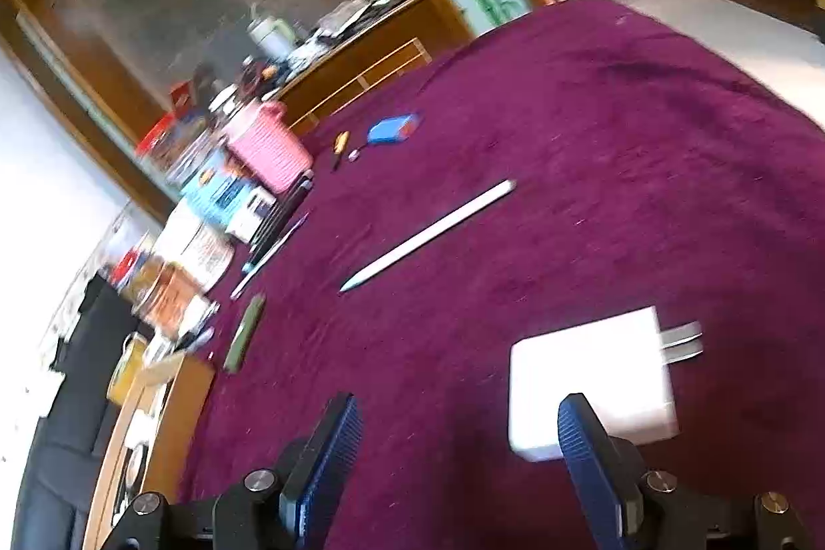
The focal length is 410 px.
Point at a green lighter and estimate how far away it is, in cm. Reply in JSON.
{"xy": [244, 333], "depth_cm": 34.9}
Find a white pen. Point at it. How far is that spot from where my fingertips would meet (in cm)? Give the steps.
Where the fingertips would meet: at (460, 404), depth ≈ 12.9 cm
White pen: at (428, 237), depth ≈ 28.9 cm
Ahead = object depth − fingertip depth = 28.9 − 12.9 = 16.0 cm
Right of the fingertips ≈ -2.2 cm
Down from the fingertips ≈ -7.6 cm
Distance = √(ahead² + right² + down²) = √(16.0² + (-2.2)² + (-7.6)²) = 17.8 cm
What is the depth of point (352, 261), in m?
0.33
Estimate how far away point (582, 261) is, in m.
0.21
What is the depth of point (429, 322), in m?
0.24
